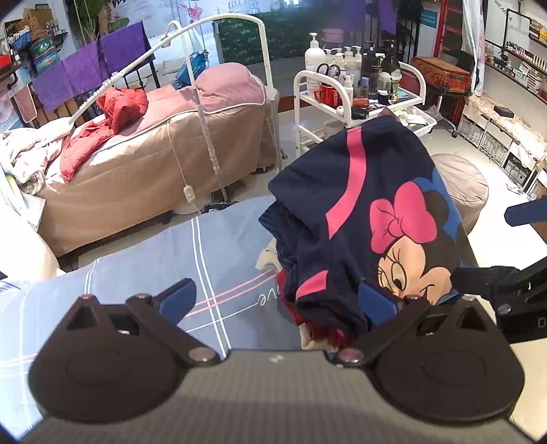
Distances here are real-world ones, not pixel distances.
What is the distance between the spot at (339, 103) and the spot at (70, 290), measured point to point? about 117.4 cm
how far apart the spot at (371, 88) and the spot at (419, 30) about 334.1 cm
Depth reading at the spot at (371, 88)? about 99.1 cm
The spot at (252, 79) vs the spot at (419, 30): is the first one farther from the camera? no
What depth would a depth sensor at the camera report for the spot at (70, 290)? about 52.3 cm
what depth is the spot at (357, 35) at about 238.3 cm
